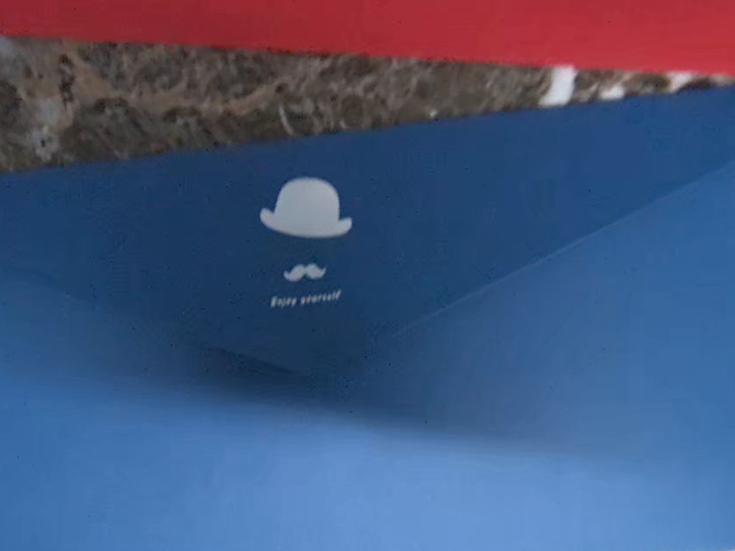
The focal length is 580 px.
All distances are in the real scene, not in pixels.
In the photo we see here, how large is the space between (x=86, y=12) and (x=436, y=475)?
0.486 feet

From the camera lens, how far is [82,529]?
0.159 metres

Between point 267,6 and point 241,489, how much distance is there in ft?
0.395

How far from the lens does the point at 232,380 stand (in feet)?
0.513

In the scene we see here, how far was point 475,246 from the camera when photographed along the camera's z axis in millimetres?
153

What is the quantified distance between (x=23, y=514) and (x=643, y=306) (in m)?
0.179

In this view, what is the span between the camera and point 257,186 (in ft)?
0.506

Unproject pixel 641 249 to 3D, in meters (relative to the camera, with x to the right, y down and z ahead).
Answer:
(0.068, -0.006, 0.154)

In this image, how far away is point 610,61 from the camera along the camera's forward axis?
0.503ft

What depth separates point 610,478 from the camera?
15.6 cm

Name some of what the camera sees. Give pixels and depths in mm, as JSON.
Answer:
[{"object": "blue envelope", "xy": [344, 433], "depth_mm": 157}]

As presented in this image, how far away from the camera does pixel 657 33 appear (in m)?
0.153

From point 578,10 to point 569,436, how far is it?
100mm

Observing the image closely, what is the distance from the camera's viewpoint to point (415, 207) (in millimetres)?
154

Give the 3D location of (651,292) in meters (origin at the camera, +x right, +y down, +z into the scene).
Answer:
(0.071, 0.005, 0.154)
